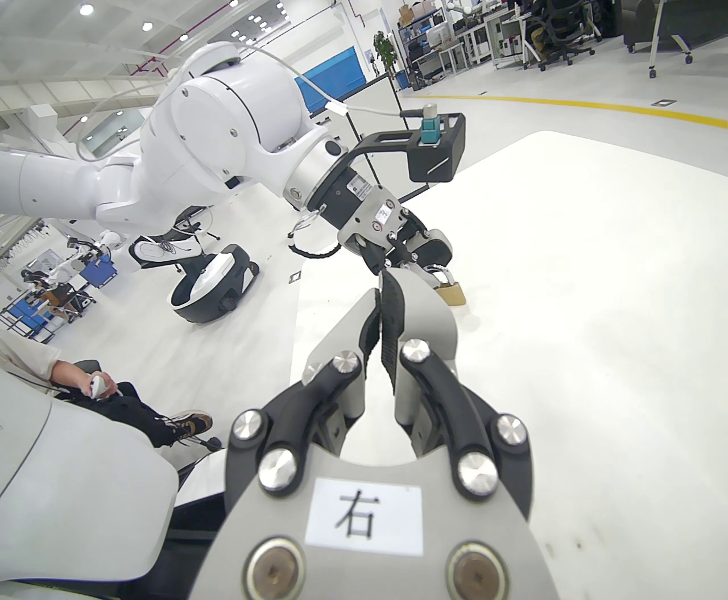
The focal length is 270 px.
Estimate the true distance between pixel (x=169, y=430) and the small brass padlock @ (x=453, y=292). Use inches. about 54.1 inches
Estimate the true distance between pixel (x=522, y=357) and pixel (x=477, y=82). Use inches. about 230.2 inches
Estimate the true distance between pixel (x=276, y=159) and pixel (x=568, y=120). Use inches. about 115.6 inches
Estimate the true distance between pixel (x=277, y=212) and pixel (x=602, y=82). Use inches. about 152.4 inches
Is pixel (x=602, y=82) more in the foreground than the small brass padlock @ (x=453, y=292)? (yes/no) no
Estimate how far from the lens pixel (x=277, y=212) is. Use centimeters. about 374.4 centimeters
